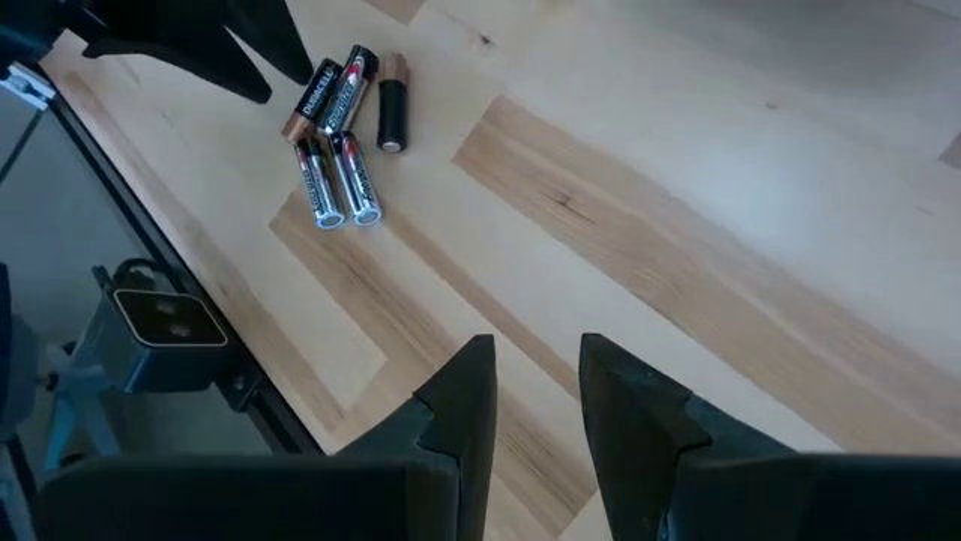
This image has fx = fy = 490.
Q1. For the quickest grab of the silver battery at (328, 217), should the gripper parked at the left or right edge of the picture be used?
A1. Left.

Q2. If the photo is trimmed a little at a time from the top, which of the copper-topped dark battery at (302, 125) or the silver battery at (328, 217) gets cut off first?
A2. The copper-topped dark battery.

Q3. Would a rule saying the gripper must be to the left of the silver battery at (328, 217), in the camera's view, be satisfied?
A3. No.

